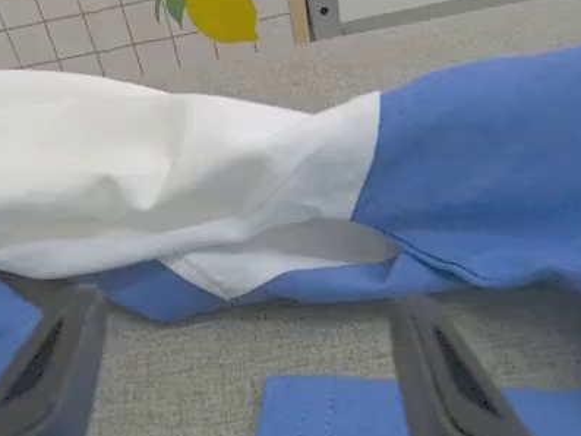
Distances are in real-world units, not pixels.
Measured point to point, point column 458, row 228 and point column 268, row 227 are 5.2 cm apart.
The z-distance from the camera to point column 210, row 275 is 20.6 cm.
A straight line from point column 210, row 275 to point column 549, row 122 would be 9.9 cm long.
